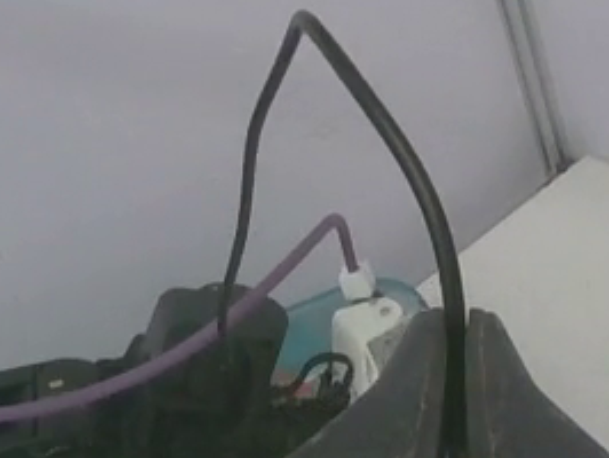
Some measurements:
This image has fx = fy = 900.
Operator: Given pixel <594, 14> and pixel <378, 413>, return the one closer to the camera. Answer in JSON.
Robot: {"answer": "pixel <378, 413>"}
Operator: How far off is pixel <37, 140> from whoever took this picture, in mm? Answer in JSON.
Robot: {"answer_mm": 833}
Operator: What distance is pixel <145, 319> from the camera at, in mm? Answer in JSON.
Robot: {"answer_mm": 946}
